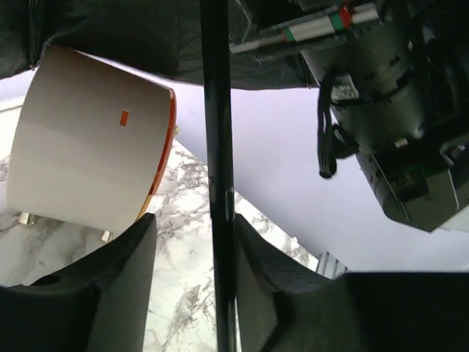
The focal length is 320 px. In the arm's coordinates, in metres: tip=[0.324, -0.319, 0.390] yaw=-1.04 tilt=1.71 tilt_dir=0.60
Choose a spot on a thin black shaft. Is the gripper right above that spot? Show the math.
Thin black shaft: at (215, 16)
Where the gripper would land: below the image
Gap right in the image ≈ -0.031 m
Gap up in the image ≈ 0.012 m
Image right, in the arm's axes = (cos(yaw), sin(yaw)) = (cos(-1.04), sin(-1.04)) = (0.506, -0.862)
Image up, in the arm's axes = (-sin(yaw), cos(yaw)) = (0.862, 0.506)
Move = gap right × image right + gap up × image up = -0.031 × (0.506, -0.862) + 0.012 × (0.862, 0.506) = (-0.005, 0.033) m
New position = tip + move = (0.324, -0.319) + (-0.005, 0.033) = (0.319, -0.286) m
Distance to move = √((-0.005)² + 0.033²) = 0.033 m
Lined up (within 0.02 m)? 0.033 ≥ 0.02, so no
